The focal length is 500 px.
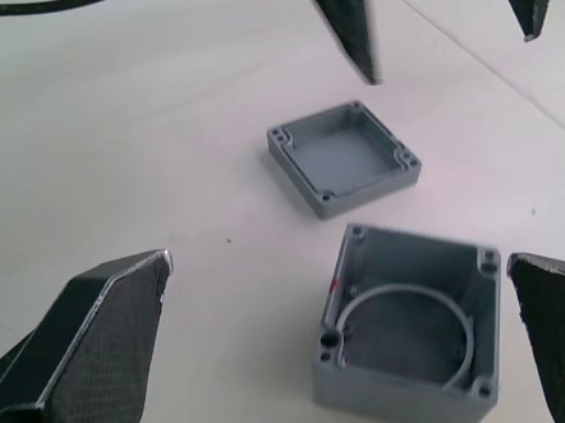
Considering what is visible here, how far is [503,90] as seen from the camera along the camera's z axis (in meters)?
0.39

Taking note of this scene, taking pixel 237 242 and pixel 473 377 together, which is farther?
pixel 237 242

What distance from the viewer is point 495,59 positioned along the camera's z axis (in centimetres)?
41.6

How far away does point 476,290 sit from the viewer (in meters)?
0.21

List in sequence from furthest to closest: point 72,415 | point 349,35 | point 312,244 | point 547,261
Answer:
point 312,244 → point 349,35 → point 547,261 → point 72,415

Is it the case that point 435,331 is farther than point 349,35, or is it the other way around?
point 435,331

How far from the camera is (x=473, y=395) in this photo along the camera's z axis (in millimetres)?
175

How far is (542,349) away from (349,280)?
0.15m

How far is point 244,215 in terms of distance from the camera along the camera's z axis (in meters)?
0.31

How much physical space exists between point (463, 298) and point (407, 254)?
32 millimetres

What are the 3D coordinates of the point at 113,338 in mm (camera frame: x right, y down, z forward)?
(-25, 19, 74)

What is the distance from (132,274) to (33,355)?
23mm

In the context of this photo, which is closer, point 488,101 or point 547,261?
point 547,261

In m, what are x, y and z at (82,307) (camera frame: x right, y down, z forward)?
(-0.028, 0.013, 0.071)

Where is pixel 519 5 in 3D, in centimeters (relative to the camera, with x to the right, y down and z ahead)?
(8.8, -7.6, 18.5)

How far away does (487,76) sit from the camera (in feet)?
1.31

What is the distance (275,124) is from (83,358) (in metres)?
0.32

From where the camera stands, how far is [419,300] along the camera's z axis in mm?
227

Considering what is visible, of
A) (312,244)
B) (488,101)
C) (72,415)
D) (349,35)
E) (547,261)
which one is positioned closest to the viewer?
(72,415)

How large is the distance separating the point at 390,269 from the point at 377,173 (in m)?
0.10

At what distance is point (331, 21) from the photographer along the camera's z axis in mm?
161

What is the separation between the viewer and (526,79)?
1.292 ft
